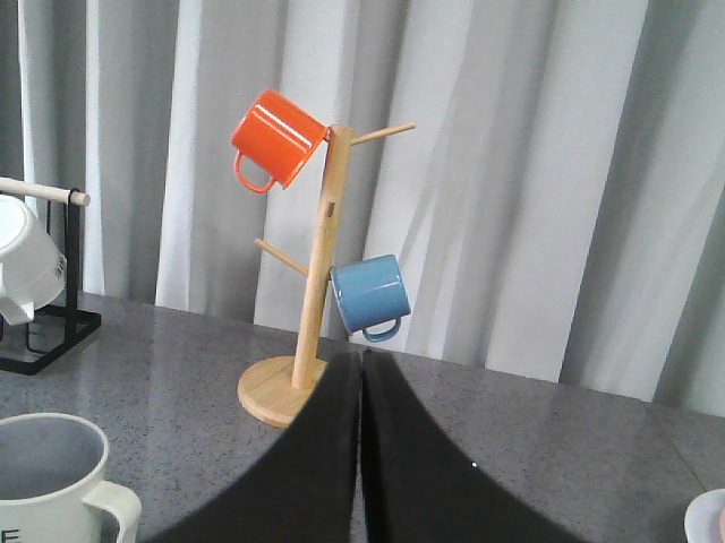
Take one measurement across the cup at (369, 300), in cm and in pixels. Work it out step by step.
Actual size ≈ 6.7 cm
Endpoints: (339, 308), (405, 291)
Apparent size = √((405 - 339)² + (308 - 291)²) = 68 px
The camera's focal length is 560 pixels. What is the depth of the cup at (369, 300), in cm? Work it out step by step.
Depth = focal length × actual size / apparent size = 560 × 6.7 / 68 = 55.2 cm
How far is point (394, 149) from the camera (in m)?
0.669
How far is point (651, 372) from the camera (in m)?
0.718
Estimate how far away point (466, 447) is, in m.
0.566
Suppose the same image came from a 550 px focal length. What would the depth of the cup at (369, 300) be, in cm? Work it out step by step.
Depth = focal length × actual size / apparent size = 550 × 6.7 / 68 = 54.2 cm
